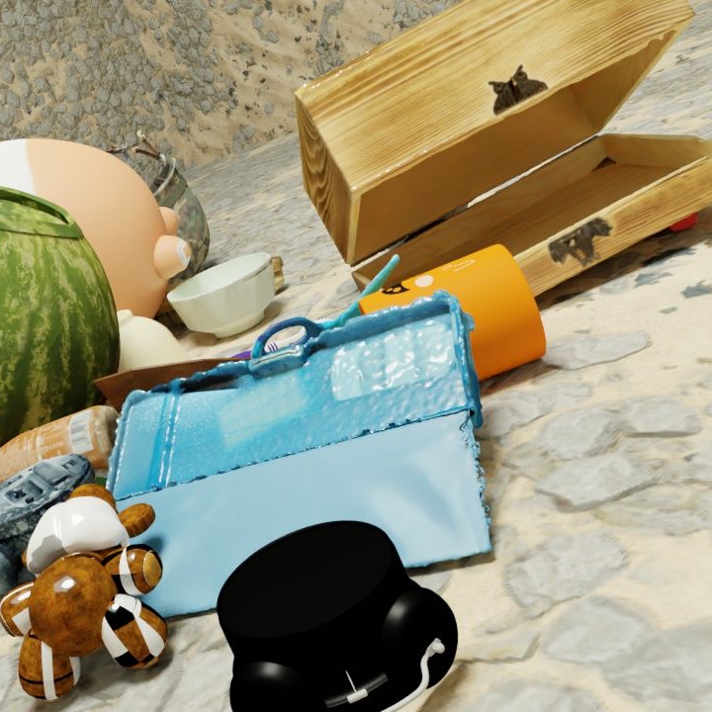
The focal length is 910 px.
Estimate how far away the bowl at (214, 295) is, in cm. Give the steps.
Edge pixels: (173, 309), (274, 259)
True size parallel to the image plane ≈ 11.7 cm
Size in pixels = √((274 − 173)² + (309 − 259)²) = 113 px
Depth = focal length × true size / size in pixels = 910 × 11.7 / 113 = 94.2 cm
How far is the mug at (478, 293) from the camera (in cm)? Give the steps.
Edge pixels: (362, 314), (511, 256)
True size parallel to the image plane ≈ 10.6 cm
Size in pixels = √((511 − 362)² + (314 − 256)²) = 160 px
Depth = focal length × true size / size in pixels = 910 × 10.6 / 160 = 60.3 cm
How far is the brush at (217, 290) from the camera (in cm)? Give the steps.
Edge pixels: (176, 314), (281, 261)
True size parallel to the image plane ≈ 13.8 cm
Size in pixels = √((281 − 176)² + (314 − 261)²) = 118 px
Depth = focal length × true size / size in pixels = 910 × 13.8 / 118 = 106.4 cm
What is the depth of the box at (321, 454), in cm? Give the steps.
Edge pixels: (111, 493), (483, 415)
True size parallel to the image plane ≈ 21.1 cm
Size in pixels = √((483 − 111)² + (493 − 415)²) = 380 px
Depth = focal length × true size / size in pixels = 910 × 21.1 / 380 = 50.5 cm
